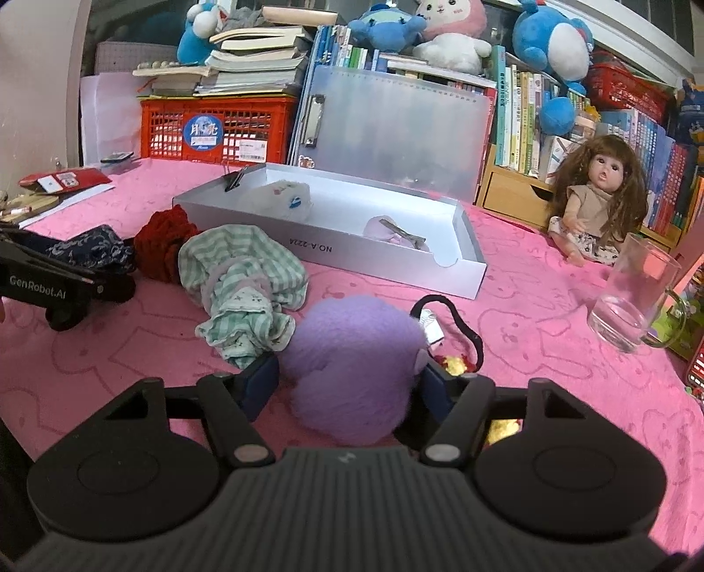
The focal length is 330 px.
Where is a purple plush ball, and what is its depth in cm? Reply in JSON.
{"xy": [355, 356], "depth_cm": 12.3}
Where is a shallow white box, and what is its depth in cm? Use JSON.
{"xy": [328, 239], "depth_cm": 26.7}
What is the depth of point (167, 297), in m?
0.21
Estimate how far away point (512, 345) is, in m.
0.22
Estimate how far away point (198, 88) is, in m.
0.52
